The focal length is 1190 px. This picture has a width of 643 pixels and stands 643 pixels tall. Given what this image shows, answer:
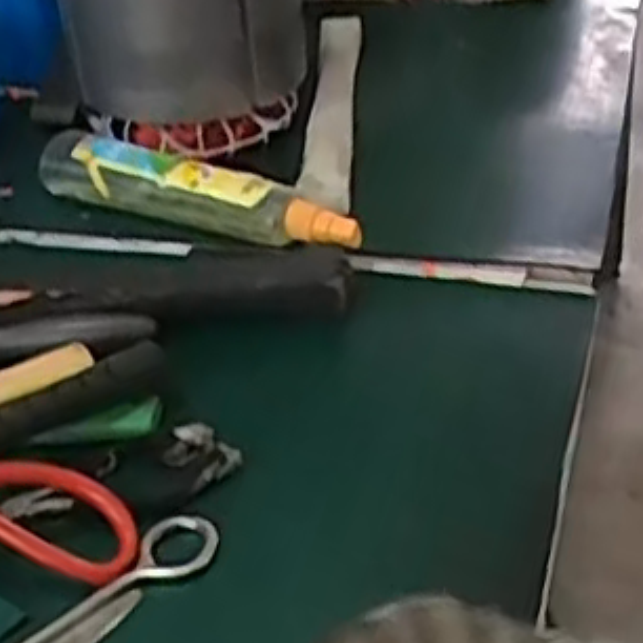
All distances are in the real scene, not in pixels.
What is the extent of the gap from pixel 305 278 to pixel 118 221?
174 mm

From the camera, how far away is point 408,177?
1.003m

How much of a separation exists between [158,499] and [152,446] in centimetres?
3.4

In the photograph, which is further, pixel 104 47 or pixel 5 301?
pixel 104 47

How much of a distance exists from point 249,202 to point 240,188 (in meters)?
0.013

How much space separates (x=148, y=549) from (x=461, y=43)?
1.842ft

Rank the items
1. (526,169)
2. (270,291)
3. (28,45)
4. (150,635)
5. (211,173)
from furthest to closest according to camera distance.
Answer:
(526,169)
(28,45)
(211,173)
(270,291)
(150,635)

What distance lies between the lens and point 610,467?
1.569 metres

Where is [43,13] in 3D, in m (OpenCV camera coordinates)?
(-0.190, -0.211, 0.831)

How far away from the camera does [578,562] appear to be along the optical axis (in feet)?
4.982

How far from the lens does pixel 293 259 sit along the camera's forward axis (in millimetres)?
605

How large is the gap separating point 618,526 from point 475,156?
2.453ft

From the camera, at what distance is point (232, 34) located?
0.724 metres

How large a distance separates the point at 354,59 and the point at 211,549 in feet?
1.484

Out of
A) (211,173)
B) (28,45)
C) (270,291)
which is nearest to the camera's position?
(270,291)

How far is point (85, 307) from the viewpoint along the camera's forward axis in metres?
0.613

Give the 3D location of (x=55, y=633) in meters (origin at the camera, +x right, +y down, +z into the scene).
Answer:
(-0.103, 0.122, 0.476)

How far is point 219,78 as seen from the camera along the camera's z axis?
74.5cm

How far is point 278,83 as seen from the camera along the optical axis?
32.08 inches

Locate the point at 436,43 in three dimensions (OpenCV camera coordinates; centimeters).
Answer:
(8.8, -21.5, 91.3)

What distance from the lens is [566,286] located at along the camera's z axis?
0.637 m

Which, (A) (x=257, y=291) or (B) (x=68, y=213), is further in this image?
(B) (x=68, y=213)

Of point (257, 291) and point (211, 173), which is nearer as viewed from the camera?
point (257, 291)
